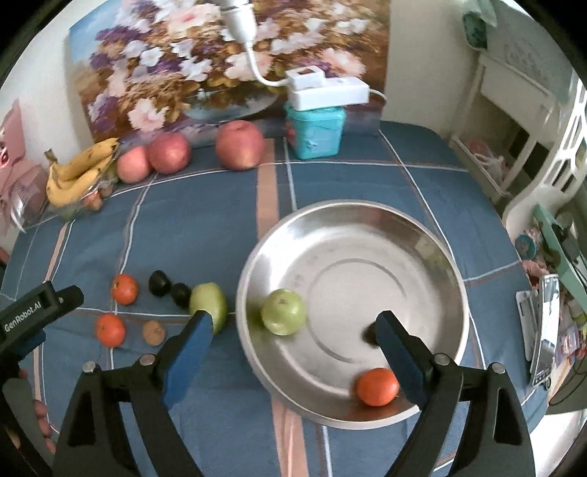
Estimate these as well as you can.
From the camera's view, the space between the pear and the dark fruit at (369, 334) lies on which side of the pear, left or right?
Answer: right
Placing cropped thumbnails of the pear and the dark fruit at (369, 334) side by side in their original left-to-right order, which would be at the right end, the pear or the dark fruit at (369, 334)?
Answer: the dark fruit
